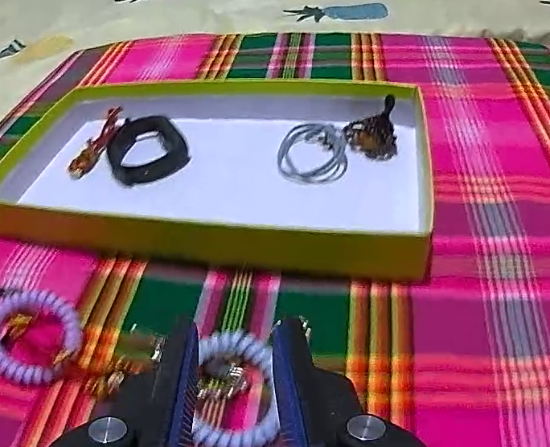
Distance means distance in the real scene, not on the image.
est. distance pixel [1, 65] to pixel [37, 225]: 0.617 m
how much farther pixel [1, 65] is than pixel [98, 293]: 0.469 m
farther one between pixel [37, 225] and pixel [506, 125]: Pixel [506, 125]
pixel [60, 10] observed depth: 0.931 m
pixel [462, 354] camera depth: 0.214 m
